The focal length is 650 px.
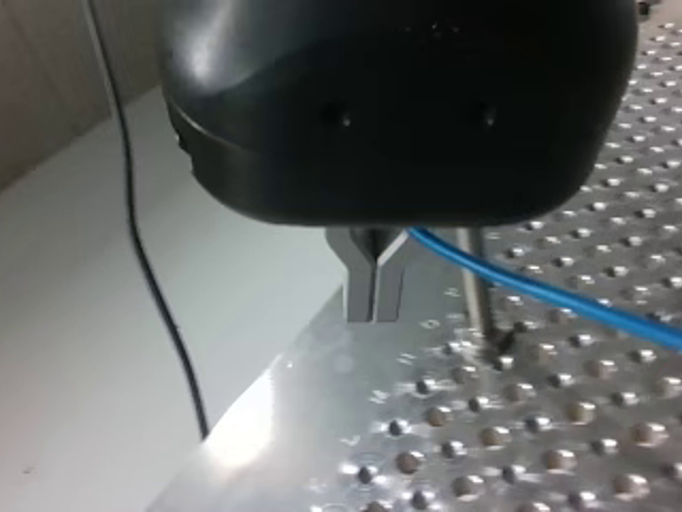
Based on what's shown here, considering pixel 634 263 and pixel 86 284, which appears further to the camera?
pixel 86 284

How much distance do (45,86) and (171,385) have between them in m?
1.533

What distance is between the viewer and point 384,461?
0.209 meters

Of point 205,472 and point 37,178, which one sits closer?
point 205,472

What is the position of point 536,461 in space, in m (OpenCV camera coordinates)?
(0.059, 0.062, 0.197)

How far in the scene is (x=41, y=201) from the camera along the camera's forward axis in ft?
7.012

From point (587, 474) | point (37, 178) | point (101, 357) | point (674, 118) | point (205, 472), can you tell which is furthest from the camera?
point (37, 178)

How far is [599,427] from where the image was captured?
0.201 m

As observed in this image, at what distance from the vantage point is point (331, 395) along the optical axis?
236mm

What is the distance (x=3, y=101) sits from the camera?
2.212 m

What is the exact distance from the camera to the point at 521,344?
9.26 inches

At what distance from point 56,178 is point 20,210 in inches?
7.48

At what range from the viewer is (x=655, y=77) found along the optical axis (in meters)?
0.367

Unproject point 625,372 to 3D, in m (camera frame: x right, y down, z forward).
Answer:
(0.094, 0.038, 0.215)

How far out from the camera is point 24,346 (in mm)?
1517

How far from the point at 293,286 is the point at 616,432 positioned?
1271 millimetres

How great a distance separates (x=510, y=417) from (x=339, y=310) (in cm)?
8.8

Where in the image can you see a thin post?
(480,282)
